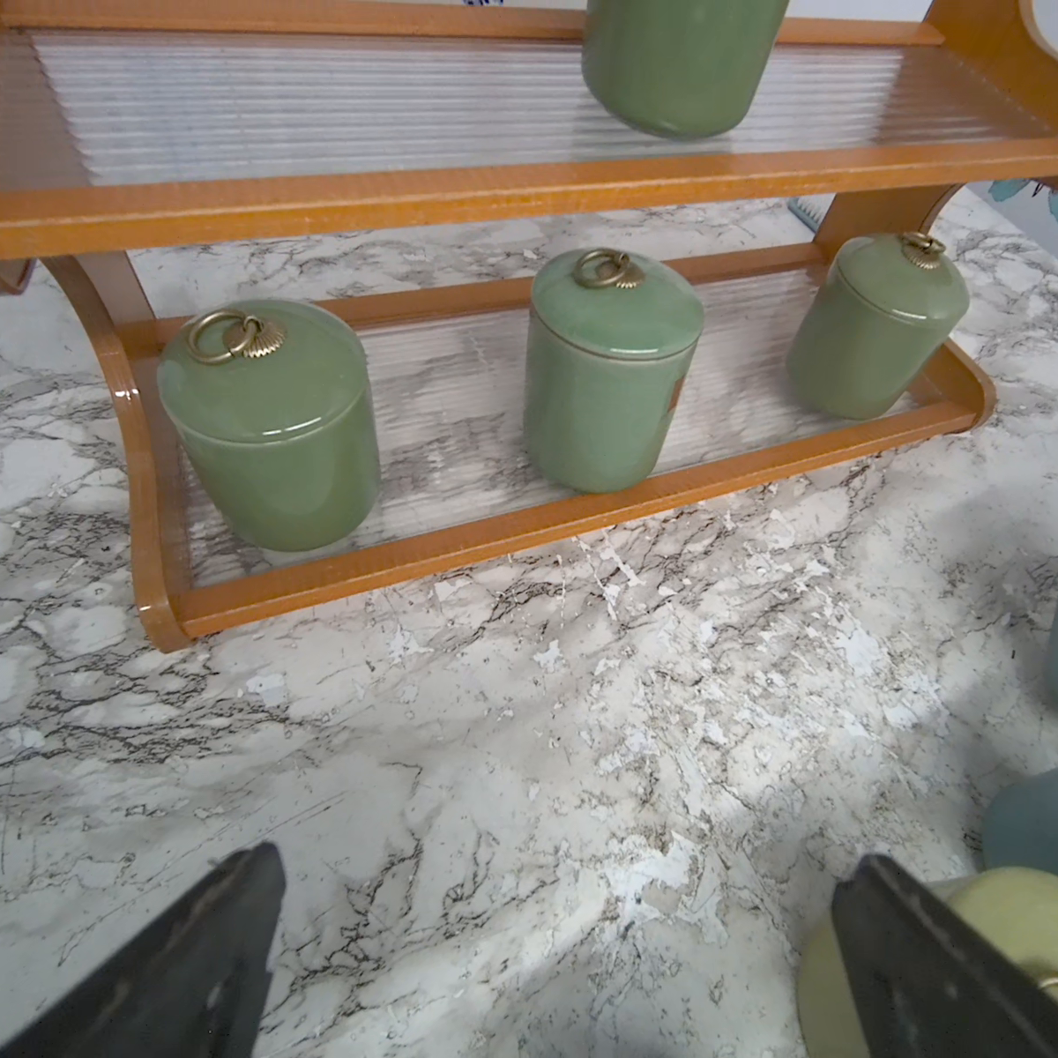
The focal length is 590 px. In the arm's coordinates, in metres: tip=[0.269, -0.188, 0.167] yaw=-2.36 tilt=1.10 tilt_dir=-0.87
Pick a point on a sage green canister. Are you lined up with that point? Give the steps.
Sage green canister: at (890, 306)
Going straight down, the gripper lands at: (492, 943)
Error right in the picture ≈ 0.191 m
Error up in the picture ≈ 0.262 m
Picture right, in the arm's axes = (cos(yaw), sin(yaw)) = (cos(-2.36), sin(-2.36)) = (-0.710, -0.704)
Picture up, in the arm's axes = (-sin(yaw), cos(yaw)) = (0.704, -0.710)
Move = error right * picture right + error up * picture up = 0.191 * (-0.710, -0.704) + 0.262 * (0.704, -0.710) = (0.049, -0.320) m
Goal = tip + move = (0.269, -0.188) + (0.049, -0.320) = (0.318, -0.508) m
Distance to move = sqrt(0.049^2 + (-0.320)^2) = 0.324 m
Lined up (within 0.02 m)? 0.324 >= 0.02, so no
